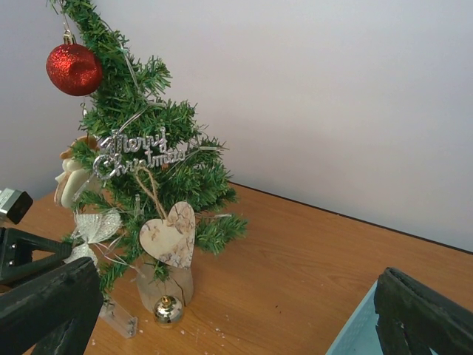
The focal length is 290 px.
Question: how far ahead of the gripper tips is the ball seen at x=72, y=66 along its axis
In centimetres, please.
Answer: It's 21.3cm.

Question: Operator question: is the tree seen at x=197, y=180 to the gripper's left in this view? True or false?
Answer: true

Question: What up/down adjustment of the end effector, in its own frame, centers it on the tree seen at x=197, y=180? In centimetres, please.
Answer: It's 9.4cm down.

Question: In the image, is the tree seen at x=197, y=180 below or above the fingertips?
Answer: The tree seen at x=197, y=180 appears above the fingertips in the image.

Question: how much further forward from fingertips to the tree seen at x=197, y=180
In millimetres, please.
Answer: That'd be 236mm.

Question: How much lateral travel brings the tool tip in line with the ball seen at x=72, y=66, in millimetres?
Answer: Estimate: 157mm to the left.

